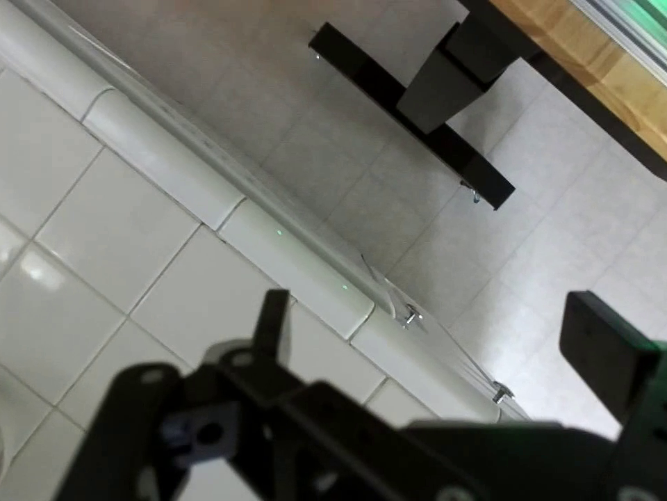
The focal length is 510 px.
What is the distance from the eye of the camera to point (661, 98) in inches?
19.45

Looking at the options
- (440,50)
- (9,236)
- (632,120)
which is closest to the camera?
(9,236)

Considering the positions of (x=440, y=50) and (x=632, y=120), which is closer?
(x=632, y=120)

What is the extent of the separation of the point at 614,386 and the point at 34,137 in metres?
0.487

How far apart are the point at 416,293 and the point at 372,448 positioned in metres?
1.382

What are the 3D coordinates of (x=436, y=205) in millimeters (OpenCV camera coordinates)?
(286, -124, 1415)

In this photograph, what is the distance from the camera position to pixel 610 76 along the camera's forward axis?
493 mm

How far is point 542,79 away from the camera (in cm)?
137.3

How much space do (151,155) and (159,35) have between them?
1.083m

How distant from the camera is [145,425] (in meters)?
0.092

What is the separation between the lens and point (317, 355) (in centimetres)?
46.9

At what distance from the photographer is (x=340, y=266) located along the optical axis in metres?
0.542

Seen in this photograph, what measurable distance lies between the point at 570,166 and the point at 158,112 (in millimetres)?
1205

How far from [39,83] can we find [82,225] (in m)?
0.131

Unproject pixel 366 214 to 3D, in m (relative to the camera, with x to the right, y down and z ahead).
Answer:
(0.092, -0.100, 1.419)

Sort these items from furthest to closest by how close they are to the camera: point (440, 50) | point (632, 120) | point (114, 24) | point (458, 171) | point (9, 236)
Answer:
point (114, 24), point (458, 171), point (440, 50), point (632, 120), point (9, 236)

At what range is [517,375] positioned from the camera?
1464mm

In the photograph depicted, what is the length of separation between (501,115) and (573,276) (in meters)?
0.491

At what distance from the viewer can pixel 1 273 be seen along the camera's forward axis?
0.463m

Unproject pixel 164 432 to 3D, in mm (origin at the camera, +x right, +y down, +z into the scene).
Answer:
(-32, 35, 97)

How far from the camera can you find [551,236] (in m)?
1.422

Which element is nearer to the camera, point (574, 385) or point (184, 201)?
point (184, 201)

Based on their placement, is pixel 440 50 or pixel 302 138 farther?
pixel 302 138
